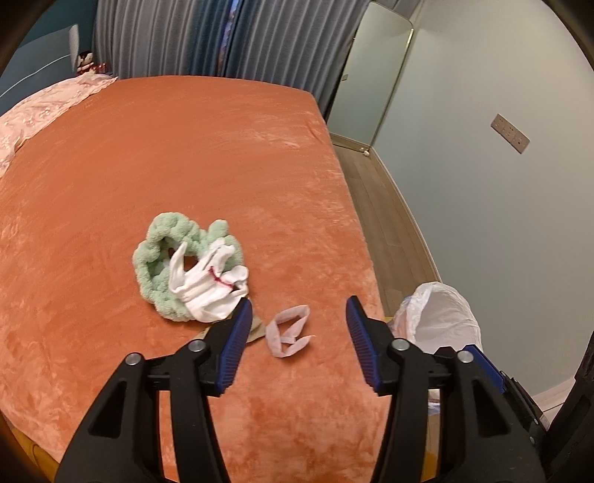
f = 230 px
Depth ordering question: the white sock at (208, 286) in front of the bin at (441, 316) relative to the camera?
Yes
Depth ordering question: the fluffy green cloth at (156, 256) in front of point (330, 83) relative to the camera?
Yes
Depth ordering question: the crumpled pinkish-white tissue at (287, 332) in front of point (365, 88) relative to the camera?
Yes
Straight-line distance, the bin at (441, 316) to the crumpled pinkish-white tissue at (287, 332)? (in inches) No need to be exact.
16 inches
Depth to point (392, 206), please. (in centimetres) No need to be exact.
153 centimetres
